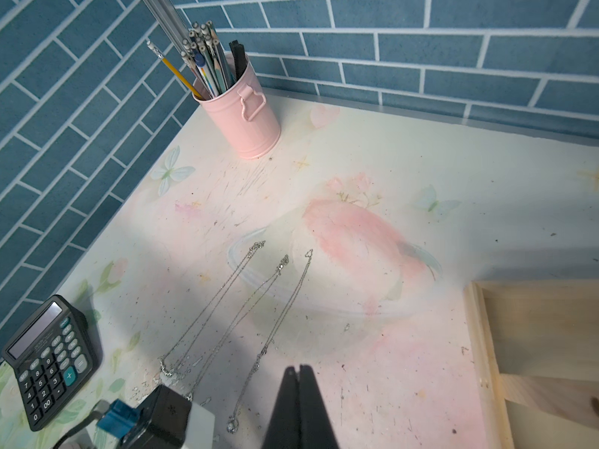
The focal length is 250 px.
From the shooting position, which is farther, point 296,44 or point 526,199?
point 296,44

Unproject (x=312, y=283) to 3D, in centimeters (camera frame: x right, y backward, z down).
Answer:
(1.7, -31.3, 7.0)

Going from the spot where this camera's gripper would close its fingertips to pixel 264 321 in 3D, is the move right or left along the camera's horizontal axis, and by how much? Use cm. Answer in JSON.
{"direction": "left", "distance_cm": 4.1}

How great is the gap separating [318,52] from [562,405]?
1.472 feet

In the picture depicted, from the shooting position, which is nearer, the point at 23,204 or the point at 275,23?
the point at 275,23

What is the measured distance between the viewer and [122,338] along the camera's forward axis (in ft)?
1.209

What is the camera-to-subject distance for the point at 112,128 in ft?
1.668

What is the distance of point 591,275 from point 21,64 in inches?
30.13

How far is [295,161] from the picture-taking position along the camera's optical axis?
41.1 cm

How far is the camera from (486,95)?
0.323m

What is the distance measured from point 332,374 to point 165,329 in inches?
9.58

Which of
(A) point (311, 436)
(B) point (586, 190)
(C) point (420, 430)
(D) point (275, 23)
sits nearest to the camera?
(A) point (311, 436)

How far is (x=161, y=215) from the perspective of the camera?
1.505 feet

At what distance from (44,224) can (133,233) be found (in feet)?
0.583

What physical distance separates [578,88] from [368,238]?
0.826ft

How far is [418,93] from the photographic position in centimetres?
36.9

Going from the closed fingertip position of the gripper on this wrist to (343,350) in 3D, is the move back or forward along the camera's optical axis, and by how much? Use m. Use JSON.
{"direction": "forward", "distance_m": 0.177}

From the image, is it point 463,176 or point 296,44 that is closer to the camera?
point 463,176

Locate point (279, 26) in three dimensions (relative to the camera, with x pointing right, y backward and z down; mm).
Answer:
(-33, -405, -290)

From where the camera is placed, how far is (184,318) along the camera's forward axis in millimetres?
350

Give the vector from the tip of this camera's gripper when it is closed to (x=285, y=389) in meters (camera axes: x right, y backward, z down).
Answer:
(-0.002, 0.015, -0.005)

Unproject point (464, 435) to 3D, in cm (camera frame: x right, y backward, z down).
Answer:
(14.1, -21.4, 16.9)

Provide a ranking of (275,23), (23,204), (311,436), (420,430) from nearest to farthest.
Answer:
(311,436)
(420,430)
(275,23)
(23,204)

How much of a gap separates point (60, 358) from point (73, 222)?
0.261m

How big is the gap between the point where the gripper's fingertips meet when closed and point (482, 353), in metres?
0.203

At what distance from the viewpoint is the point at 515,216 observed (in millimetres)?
276

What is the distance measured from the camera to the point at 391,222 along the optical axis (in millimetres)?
316
